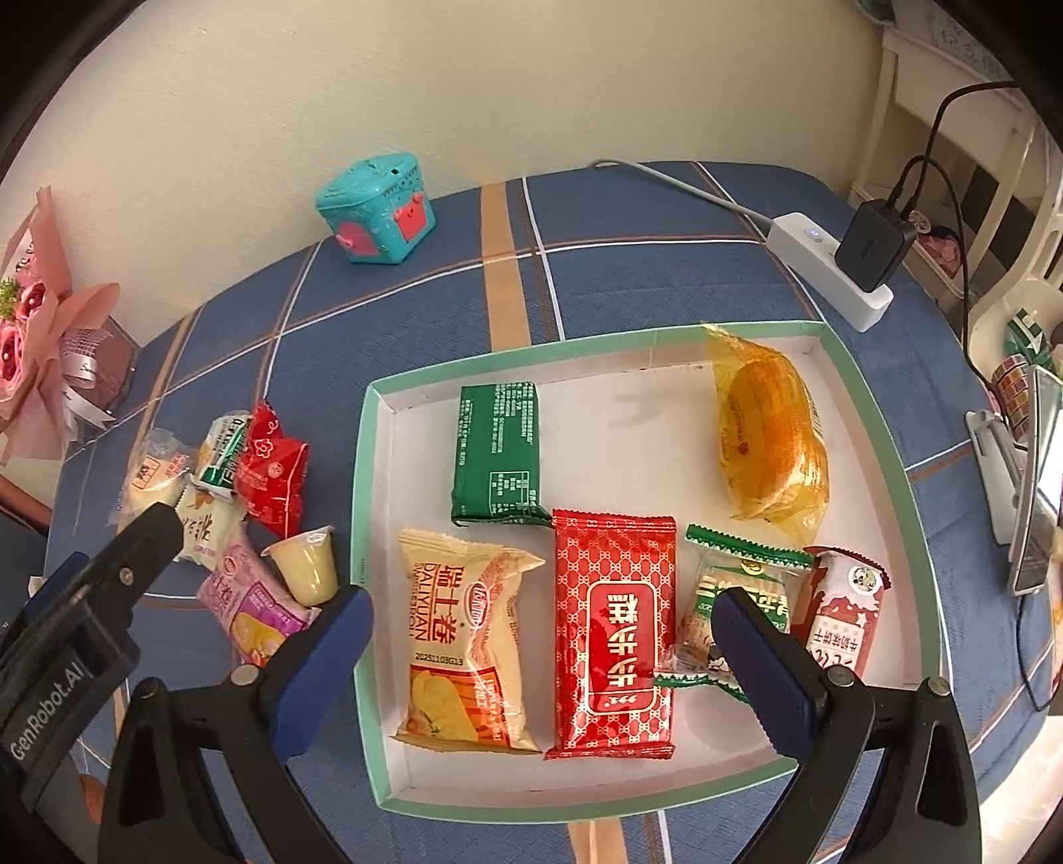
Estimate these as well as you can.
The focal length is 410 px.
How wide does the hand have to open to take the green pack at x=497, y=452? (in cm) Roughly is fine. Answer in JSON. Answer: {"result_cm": 4}
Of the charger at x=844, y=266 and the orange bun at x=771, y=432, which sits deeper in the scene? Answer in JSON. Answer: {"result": "charger"}
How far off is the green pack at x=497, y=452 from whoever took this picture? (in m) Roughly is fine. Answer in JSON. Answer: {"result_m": 0.19}
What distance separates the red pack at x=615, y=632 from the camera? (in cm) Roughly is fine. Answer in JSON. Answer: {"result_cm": 16}
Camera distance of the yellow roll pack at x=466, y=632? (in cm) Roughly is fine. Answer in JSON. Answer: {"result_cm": 15}
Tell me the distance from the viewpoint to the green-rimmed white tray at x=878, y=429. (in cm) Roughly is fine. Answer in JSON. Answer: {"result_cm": 17}
